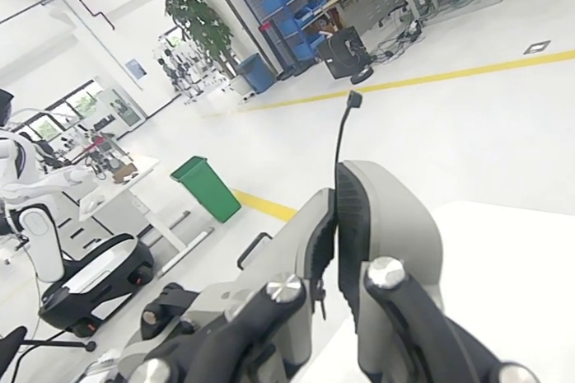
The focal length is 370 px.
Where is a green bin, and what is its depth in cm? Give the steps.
Location: (194, 175)
Edges: (185, 163), (231, 215)
Size in pixels = sqrt((231 - 185)^2 + (215 - 163)^2) = 69 px
Real size ≈ 48.8 cm
Distance = focal length * real size / size in pixels = 370 * 48.8 / 69 = 261.7 cm
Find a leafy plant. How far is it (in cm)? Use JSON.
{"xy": [198, 21], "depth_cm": 507.5}
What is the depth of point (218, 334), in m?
0.08
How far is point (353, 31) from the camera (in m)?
3.76
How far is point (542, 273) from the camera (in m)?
0.40
